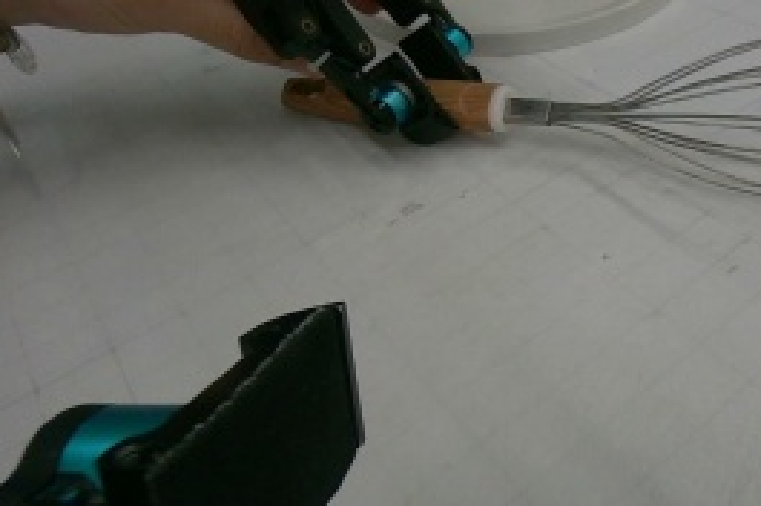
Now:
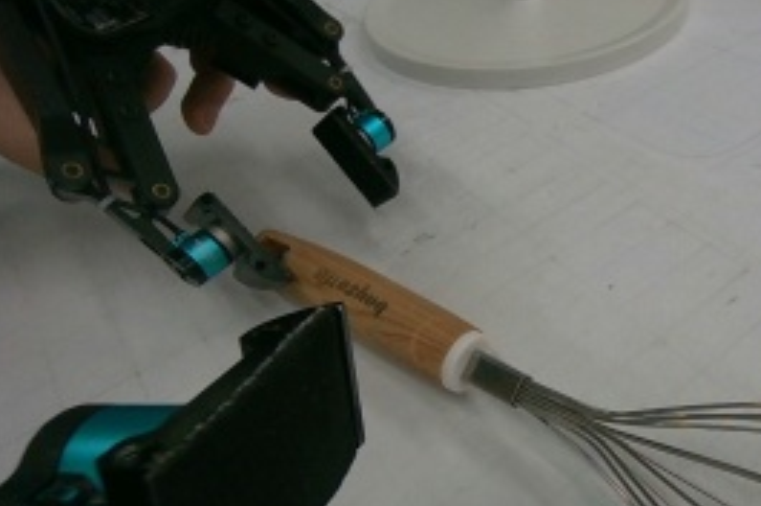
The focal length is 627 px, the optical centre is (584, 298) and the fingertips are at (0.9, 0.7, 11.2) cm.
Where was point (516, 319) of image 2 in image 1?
[507, 291]
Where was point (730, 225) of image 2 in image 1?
[730, 192]
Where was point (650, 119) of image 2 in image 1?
[647, 84]
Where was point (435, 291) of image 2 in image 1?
[422, 264]
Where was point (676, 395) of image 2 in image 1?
[673, 368]
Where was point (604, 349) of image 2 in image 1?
[598, 321]
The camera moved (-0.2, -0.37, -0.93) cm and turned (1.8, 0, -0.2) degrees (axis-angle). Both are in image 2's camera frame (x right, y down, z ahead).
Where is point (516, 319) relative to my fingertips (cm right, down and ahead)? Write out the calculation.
Same point in image 1: (507, 291)
Lens distortion: small
Corrected for the turn = (507, 291) rotated by (-1.8, 0, 0.2) degrees = (507, 310)
Shift in x = 507 - 516 = -9 px, too small to triangulate
Depth by eye ≈ 22.2 cm
Right of the camera = (x - centre x) · depth / focal length = (516 - 584) · 22.2 / 627 = -2.4 cm
Down from the camera = (y - centre y) · depth / focal length = (319 - 298) · 22.2 / 627 = 0.7 cm
From the fingertips = (right, down, depth) - fingertips = (-2.4, 0.7, 22.2) - (0.9, 0.7, 11.2) = (-3.3, 0.0, 11.0) cm
Would closing now pinch that exact spot? no
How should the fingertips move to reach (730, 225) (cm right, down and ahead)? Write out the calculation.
Same point in image 1: (730, 192)
Lens distortion: small, but the parallax is too slight for a reliable depth
Depth by eye ≈ 25.0 cm
Right of the camera = (x - centre x) · depth / focal length = (730 - 584) · 25.0 / 627 = 5.8 cm
Down from the camera = (y - centre y) · depth / focal length = (225 - 298) · 25.0 / 627 = -2.9 cm
From the fingertips = (right, down, depth) - fingertips = (5.8, -2.9, 25.0) - (0.9, 0.7, 11.2) = (4.9, -3.6, 13.8) cm
Would closing now pinch that exact spot? no
